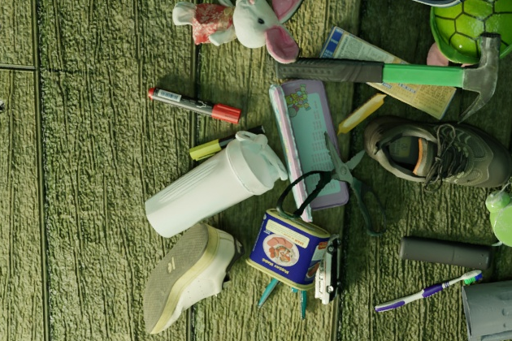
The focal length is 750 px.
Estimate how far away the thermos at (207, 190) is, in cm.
116.5
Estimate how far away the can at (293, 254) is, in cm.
118.7
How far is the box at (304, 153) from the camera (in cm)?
114.1
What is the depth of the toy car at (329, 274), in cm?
122.3
